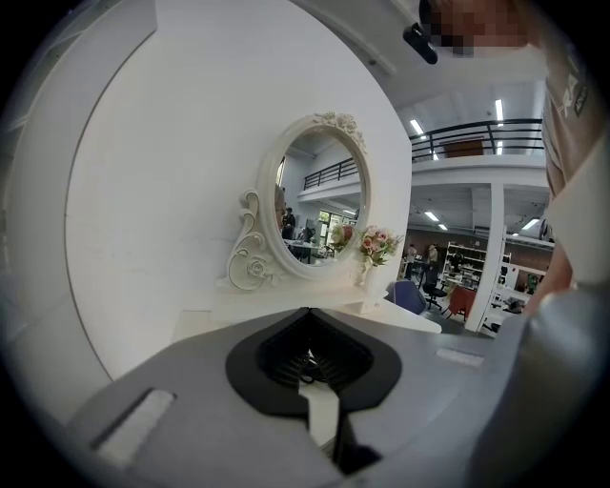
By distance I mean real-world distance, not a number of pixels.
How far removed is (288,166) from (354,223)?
0.414m

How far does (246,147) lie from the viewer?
1.253 ft

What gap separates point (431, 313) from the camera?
8.012 feet

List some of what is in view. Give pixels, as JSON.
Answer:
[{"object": "oval carved mirror", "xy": [319, 195]}]

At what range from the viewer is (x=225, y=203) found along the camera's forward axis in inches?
15.20

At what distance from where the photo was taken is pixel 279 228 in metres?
0.474

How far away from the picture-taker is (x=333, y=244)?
2.111 ft

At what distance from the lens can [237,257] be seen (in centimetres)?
40.4

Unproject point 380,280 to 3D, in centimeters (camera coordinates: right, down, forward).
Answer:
(51.1, 26.9, 90.0)

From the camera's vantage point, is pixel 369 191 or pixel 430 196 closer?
pixel 369 191

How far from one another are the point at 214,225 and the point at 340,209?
50.5cm

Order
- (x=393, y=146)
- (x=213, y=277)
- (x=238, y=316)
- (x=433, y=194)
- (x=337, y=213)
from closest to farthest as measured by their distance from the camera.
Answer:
(x=238, y=316), (x=213, y=277), (x=337, y=213), (x=393, y=146), (x=433, y=194)

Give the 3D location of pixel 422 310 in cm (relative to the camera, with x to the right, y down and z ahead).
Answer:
(96.8, 57.3, 93.2)

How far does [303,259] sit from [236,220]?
27.8 centimetres

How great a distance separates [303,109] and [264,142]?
229 mm

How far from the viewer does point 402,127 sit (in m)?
0.877

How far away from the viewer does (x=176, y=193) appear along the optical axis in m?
0.313

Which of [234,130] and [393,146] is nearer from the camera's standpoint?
[234,130]
